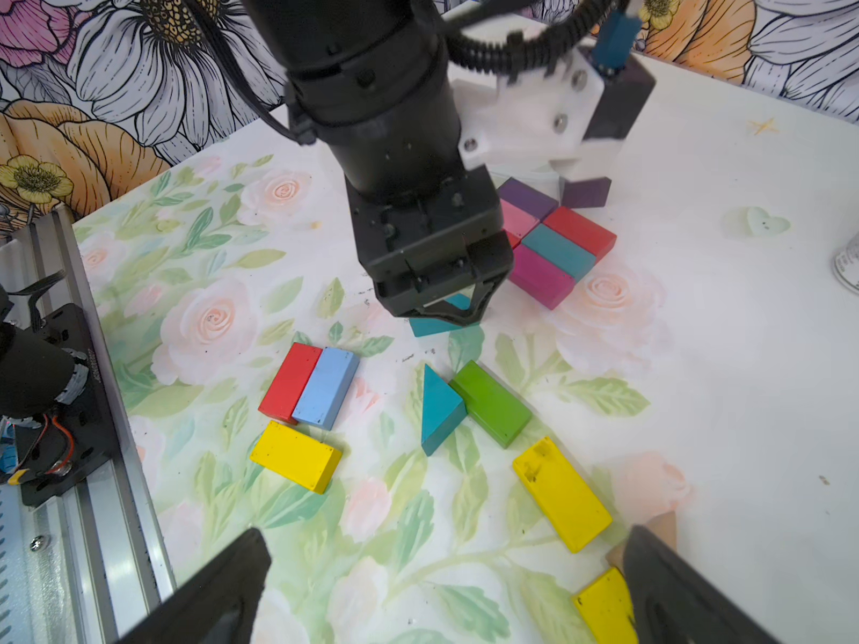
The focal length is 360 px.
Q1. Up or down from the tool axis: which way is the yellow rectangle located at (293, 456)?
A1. Down

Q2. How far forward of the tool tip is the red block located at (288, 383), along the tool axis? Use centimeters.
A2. Roughly 17.5 cm

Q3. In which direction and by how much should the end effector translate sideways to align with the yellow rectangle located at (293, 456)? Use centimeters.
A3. 10.9 cm to the left

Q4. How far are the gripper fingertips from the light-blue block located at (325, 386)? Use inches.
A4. Roughly 8.2 in

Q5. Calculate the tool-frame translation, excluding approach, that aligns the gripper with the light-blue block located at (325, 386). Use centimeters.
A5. 9.4 cm to the left, then 7.0 cm down

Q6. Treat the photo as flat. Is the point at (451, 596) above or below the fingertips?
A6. Below

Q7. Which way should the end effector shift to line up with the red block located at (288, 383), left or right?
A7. Left

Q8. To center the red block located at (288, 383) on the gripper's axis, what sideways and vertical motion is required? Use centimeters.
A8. 12.4 cm to the left, then 7.1 cm down

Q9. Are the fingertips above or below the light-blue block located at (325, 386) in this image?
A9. Below

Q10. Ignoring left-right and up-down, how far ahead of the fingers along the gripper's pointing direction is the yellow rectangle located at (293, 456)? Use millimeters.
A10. Roughly 132 mm

